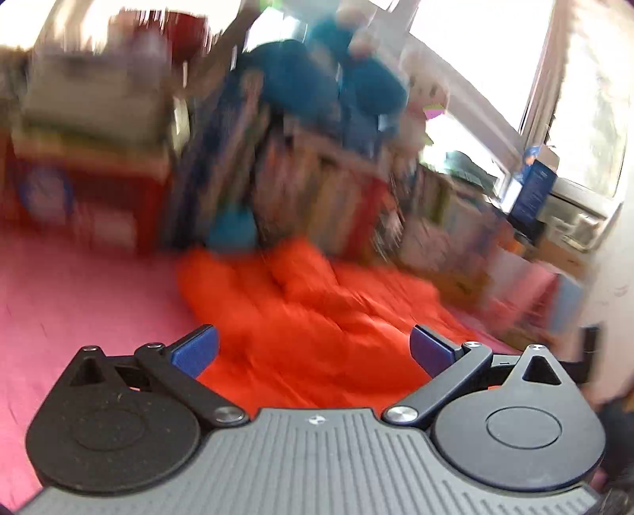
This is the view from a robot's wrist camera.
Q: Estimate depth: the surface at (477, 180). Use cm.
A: The camera is 70.5cm from the surface at (477, 180).
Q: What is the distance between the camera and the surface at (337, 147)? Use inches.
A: About 19.1in.
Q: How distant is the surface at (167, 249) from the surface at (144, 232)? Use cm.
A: Approximately 4.9cm.
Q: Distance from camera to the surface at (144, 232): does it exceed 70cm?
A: no
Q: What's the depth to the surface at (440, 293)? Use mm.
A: About 690mm.
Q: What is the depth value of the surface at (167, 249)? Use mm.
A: Depth: 391mm.
